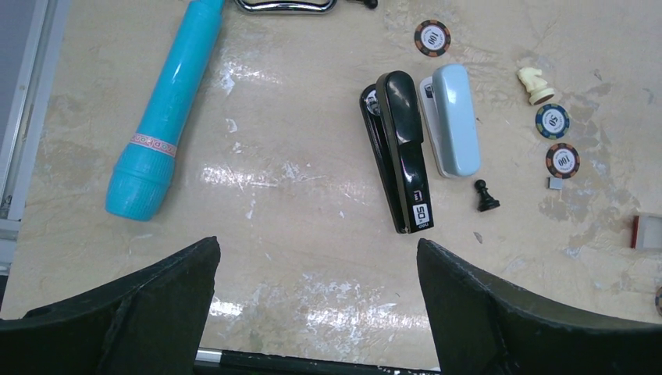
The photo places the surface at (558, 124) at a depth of 368mm.
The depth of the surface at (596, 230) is 370mm.
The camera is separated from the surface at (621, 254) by 372mm.
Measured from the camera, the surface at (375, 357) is 331mm away.
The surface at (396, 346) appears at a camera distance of 335mm.
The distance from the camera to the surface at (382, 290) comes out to 336mm.
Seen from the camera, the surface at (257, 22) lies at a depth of 334mm.
